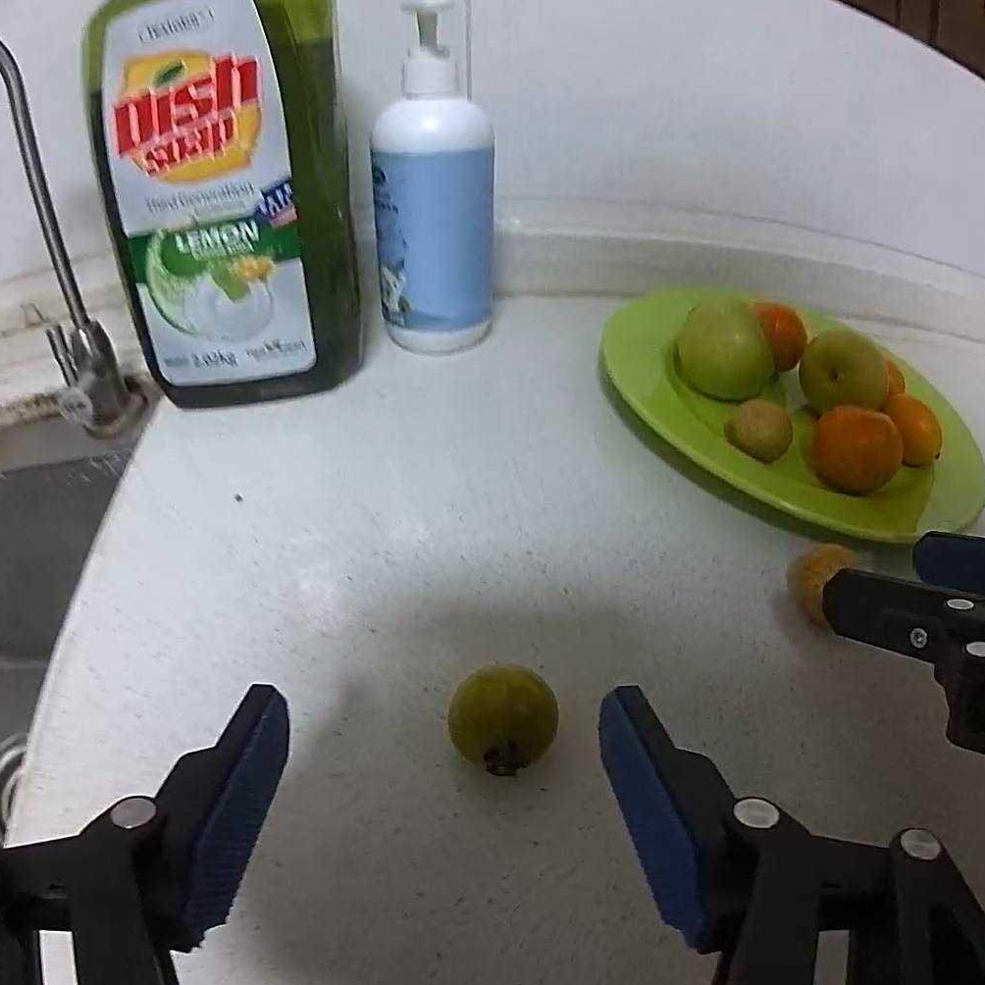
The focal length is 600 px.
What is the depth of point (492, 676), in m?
0.151
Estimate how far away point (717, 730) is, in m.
0.161
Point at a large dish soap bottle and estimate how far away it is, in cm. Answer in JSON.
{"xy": [231, 170], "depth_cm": 19.5}
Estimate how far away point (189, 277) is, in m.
0.225
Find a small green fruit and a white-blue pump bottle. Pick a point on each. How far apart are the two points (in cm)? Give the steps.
Small green fruit: pixel (502, 719), depth ≈ 14.2 cm
White-blue pump bottle: pixel (434, 199), depth ≈ 24.5 cm
Offset across the image ≈ 20.1 cm
Depth offset = 24.5 - 14.2 = 10.3 cm
Distance = sqrt(offset across the image^2 + depth offset^2) = sqrt(20.1^2 + 10.3^2) = 22.6 cm
